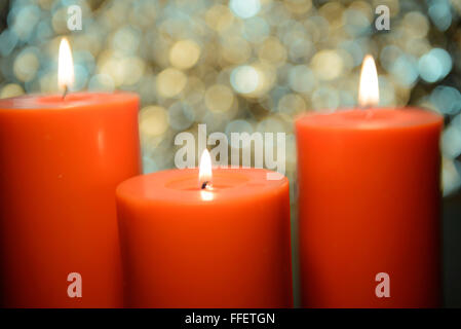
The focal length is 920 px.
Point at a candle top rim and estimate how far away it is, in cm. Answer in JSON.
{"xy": [192, 190], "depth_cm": 39.5}
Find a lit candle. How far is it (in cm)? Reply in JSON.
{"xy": [370, 205], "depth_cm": 38.4}
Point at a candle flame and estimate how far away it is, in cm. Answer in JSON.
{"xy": [65, 66], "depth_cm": 44.9}
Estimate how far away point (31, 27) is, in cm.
55.0
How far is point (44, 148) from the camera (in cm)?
40.8
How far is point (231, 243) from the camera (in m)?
0.372
